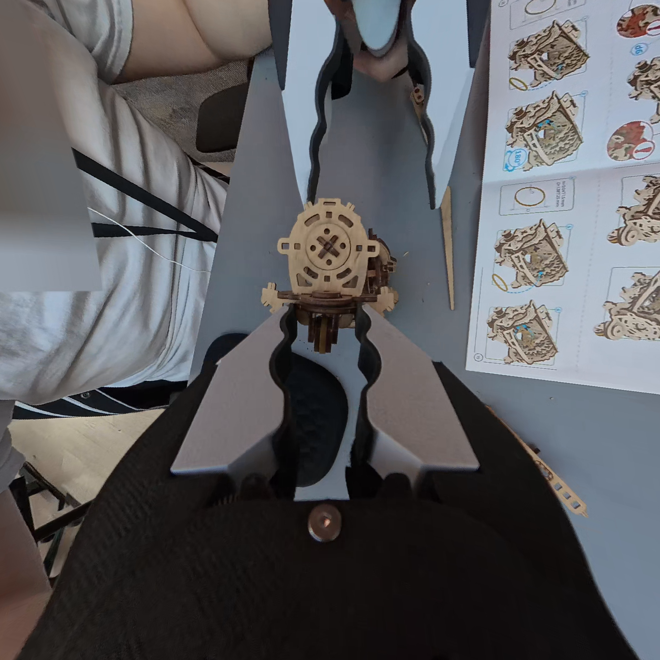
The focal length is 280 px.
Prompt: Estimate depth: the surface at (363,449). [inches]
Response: The camera is 3.1 in from the surface at (363,449).

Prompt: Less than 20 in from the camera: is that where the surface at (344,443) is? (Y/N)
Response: Y

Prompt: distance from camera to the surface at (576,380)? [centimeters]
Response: The surface at (576,380) sits about 19.8 cm away.

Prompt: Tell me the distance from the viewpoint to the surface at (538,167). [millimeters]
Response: Roughly 205 mm from the viewpoint.

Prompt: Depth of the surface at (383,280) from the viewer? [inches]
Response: Roughly 8.0 in from the viewpoint.

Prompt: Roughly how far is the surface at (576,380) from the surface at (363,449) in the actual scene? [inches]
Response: Best guess: 8.1 in.

